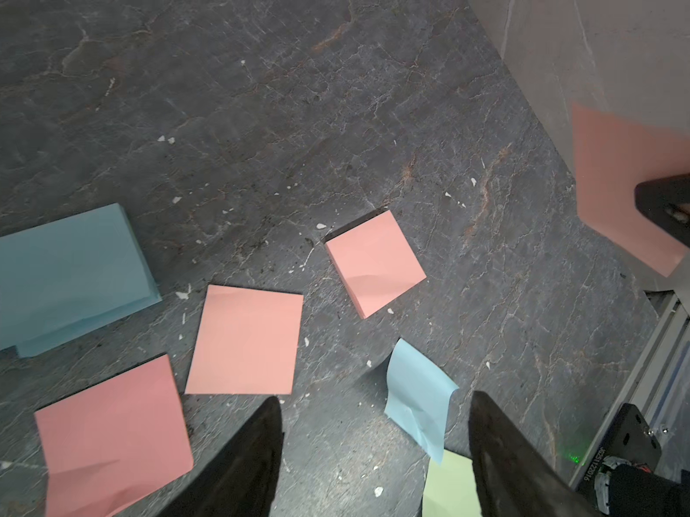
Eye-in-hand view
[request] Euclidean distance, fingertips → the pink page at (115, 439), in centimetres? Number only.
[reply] 21.2
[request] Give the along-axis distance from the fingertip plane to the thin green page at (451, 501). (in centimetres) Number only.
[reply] 8.0
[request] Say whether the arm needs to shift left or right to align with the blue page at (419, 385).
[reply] right
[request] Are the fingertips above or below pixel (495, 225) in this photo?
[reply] below
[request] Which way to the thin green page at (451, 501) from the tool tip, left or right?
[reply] right
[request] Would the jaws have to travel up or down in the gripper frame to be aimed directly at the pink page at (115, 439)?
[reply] down
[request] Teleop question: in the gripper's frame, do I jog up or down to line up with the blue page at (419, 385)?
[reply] down
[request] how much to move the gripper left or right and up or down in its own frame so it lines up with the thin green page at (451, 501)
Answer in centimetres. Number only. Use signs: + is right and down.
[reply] (6.9, 22.7)
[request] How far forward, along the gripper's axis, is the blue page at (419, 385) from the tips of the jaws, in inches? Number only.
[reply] 5.0
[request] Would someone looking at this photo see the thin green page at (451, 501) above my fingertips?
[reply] no
